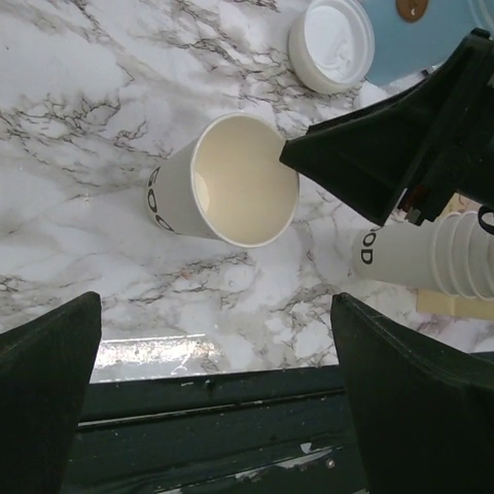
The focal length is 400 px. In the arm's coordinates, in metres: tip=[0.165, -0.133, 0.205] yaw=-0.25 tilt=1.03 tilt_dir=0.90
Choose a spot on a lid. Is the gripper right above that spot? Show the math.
Lid: pixel (339, 36)
Where the gripper would land: (82, 281)
Offset right in the picture ≈ 0.252 m
Offset up in the picture ≈ 0.255 m
Picture right, in the arm's axes = (cos(yaw), sin(yaw)) = (cos(-0.25), sin(-0.25)) = (0.969, -0.247)
Picture up, in the arm's axes = (-sin(yaw), cos(yaw)) = (0.247, 0.969)
Move = offset right × picture right + offset up × picture up = 0.252 × (0.969, -0.247) + 0.255 × (0.247, 0.969) = (0.307, 0.185) m
New position = tip + move = (0.165, -0.133) + (0.307, 0.185) = (0.472, 0.052) m
Distance to move = √(0.307² + 0.185²) = 0.358 m
Lined up (within 0.02 m)? 0.358 ≥ 0.02, so no
